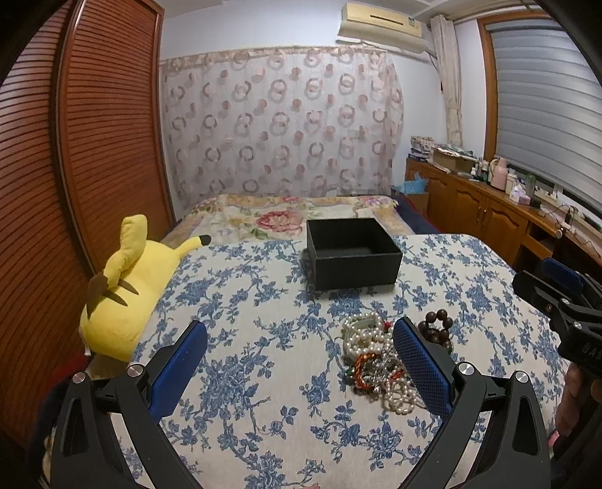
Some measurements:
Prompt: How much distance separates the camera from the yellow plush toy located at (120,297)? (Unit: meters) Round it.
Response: Around 0.43 m.

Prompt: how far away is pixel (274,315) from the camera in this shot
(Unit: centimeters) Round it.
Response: I'd estimate 30 cm.

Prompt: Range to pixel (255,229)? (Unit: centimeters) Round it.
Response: About 115 cm.

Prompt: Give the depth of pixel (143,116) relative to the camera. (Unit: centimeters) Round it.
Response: Roughly 80 cm from the viewpoint.

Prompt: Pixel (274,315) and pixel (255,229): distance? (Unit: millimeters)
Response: Estimated: 898 mm.

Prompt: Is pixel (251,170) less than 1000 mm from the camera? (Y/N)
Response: N.

